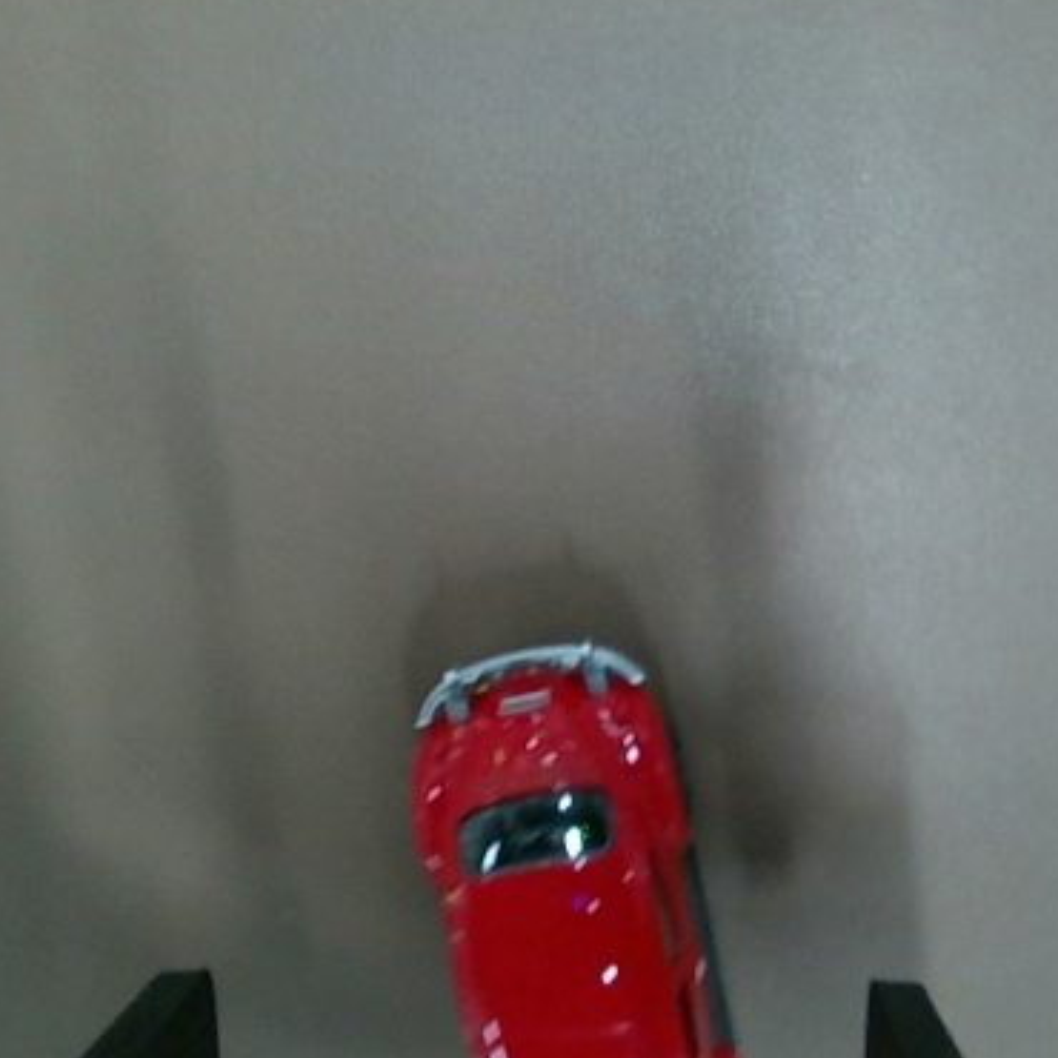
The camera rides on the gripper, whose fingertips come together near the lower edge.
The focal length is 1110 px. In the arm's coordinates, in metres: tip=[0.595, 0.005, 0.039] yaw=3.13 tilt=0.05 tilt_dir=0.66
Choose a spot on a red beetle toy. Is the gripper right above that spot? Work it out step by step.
Red beetle toy: at (579, 990)
Spot straight below the gripper: (551, 1007)
Error right in the picture ≈ 0.004 m
Error up in the picture ≈ 0.003 m
Picture right, in the arm's axes = (cos(yaw), sin(yaw)) = (cos(3.13), sin(3.13)) = (-1.000, 0.012)
Picture up, in the arm's axes = (-sin(yaw), cos(yaw)) = (-0.012, -1.000)
Move = error right * picture right + error up * picture up = 0.004 * (-1.000, 0.012) + 0.003 * (-0.012, -1.000) = (-0.004, -0.003) m
Goal = tip + move = (0.595, 0.005) + (-0.004, -0.003) = (0.591, 0.002) m
Distance to move = sqrt((-0.004)^2 + (-0.003)^2) = 0.005 m
Lined up (within 0.02 m)? 0.005 < 0.02, so yes
